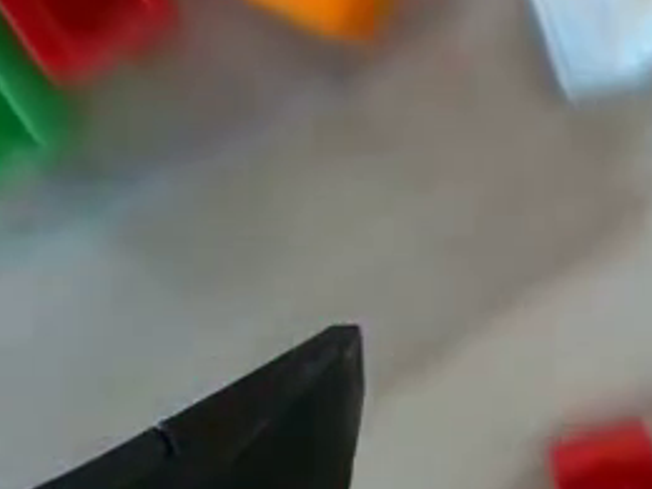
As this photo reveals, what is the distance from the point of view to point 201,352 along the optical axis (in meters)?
0.269

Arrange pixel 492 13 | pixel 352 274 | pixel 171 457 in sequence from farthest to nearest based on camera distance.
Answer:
pixel 352 274, pixel 492 13, pixel 171 457

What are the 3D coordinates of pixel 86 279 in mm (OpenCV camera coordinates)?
(-70, 10, 270)

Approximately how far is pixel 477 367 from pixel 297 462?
0.177 meters

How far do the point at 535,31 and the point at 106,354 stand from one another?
0.540 ft

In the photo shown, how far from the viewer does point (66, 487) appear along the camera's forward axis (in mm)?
72

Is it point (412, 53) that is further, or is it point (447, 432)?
point (447, 432)

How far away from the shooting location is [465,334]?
0.834 ft

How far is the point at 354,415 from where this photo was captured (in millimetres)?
107

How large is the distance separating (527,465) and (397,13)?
0.148 meters

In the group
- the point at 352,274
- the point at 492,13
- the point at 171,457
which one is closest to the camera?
the point at 171,457

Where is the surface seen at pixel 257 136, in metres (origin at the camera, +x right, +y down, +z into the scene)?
(-0.019, -0.032, 0.253)

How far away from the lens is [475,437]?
0.853 ft

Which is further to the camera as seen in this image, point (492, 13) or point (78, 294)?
point (78, 294)

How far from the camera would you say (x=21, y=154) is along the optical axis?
22.4 centimetres

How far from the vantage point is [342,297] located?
0.258 meters

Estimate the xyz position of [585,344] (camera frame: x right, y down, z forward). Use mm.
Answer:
(82, 32, 248)

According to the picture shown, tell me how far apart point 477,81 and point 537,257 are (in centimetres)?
5.7

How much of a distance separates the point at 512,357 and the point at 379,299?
4.6cm

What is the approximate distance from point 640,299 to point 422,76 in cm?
9.7

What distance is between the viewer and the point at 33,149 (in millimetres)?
223

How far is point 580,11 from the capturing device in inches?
8.34

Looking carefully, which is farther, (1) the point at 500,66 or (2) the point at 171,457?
(1) the point at 500,66
